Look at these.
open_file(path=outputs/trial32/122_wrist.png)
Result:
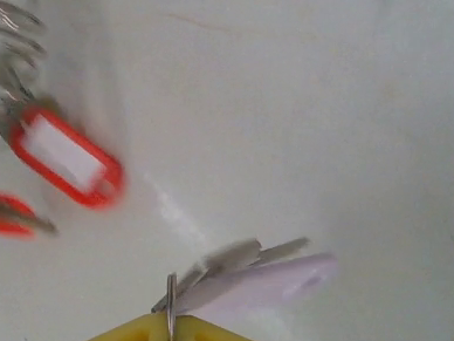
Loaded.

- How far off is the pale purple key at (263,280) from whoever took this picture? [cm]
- It's about 14.5cm away.
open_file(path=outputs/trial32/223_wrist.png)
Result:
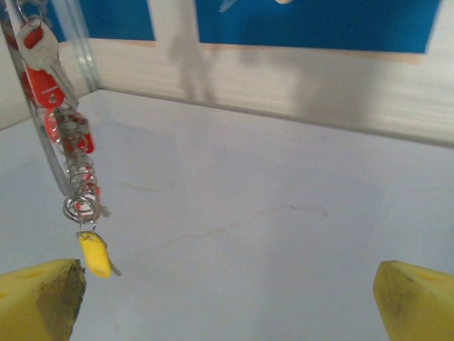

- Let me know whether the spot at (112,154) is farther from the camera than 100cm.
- no
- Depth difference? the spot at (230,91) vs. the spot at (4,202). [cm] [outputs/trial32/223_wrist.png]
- About 22.1cm further away.
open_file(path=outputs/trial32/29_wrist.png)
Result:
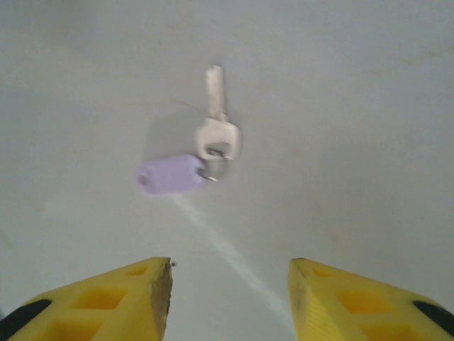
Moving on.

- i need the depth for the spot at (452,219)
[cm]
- The spot at (452,219) sits about 11.8cm away.
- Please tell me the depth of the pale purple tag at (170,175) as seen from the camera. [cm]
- Close to 17.1cm.
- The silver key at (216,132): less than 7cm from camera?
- no
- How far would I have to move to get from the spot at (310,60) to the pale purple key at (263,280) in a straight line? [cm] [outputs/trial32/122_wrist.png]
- That's roughly 6.8cm.
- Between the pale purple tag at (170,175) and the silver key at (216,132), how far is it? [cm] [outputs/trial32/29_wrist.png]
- Roughly 4.0cm in a straight line.
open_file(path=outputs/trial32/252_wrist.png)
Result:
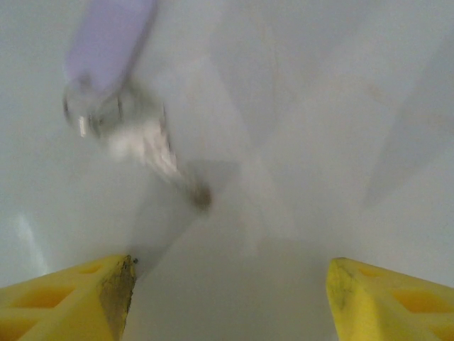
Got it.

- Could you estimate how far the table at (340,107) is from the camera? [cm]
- 10.5cm from the camera.
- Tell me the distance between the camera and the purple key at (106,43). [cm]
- 9.8cm.
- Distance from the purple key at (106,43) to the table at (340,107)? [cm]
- Just about 8.9cm.
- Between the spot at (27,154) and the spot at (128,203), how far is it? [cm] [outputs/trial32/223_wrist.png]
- It comes to 28.6cm.
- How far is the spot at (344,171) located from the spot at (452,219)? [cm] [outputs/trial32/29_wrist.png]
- Around 4.8cm.
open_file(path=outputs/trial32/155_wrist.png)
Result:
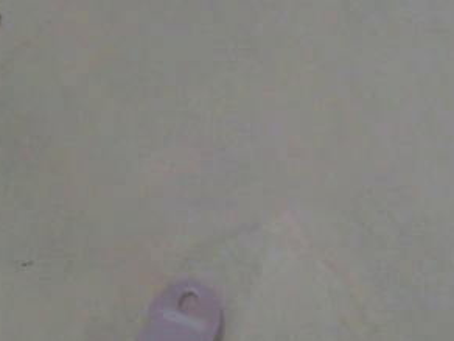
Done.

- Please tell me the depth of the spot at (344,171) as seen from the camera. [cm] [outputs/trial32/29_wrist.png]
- About 13.4cm.
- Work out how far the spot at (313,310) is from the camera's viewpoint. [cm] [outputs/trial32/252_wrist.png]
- Looks like 9.9cm.
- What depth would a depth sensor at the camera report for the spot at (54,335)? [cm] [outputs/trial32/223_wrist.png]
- Somewhere near 8.0cm.
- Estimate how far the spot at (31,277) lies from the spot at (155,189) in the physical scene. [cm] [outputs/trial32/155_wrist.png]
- About 4.7cm apart.
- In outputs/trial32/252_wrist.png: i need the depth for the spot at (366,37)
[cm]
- Roughly 10.8cm.
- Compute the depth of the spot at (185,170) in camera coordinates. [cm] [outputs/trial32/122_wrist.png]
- I'd say 16.0cm.
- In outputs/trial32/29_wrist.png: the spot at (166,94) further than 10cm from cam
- yes
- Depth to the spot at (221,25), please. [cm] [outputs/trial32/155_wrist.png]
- 22.1cm, roughly.
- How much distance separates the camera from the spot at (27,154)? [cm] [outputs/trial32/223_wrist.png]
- It's roughly 54.0cm from the lens.
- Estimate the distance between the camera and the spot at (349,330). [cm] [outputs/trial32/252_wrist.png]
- Roughly 7.9cm from the viewpoint.
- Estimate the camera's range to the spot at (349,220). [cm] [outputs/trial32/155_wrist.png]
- It's about 18.2cm away.
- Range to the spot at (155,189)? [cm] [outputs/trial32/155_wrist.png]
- About 19.4cm from the camera.
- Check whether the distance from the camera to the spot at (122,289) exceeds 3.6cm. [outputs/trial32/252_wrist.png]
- yes
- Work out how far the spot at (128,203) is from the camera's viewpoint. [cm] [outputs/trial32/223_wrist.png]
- It's about 40.1cm away.
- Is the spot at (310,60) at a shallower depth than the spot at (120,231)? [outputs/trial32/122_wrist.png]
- yes
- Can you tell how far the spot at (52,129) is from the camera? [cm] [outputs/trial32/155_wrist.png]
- Roughly 21.0cm from the viewpoint.
